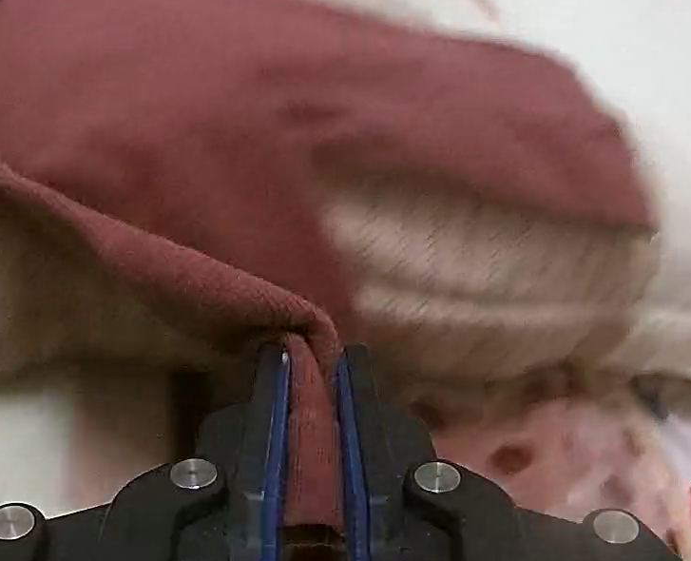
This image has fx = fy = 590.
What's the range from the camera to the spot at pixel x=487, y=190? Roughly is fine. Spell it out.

Nineteen centimetres

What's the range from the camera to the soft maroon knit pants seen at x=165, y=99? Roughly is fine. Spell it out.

Fourteen centimetres

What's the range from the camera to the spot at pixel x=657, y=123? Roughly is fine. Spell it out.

Forty-two centimetres

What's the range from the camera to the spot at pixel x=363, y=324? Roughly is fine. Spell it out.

Eighteen centimetres

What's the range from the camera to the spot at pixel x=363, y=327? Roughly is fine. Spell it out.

Eighteen centimetres

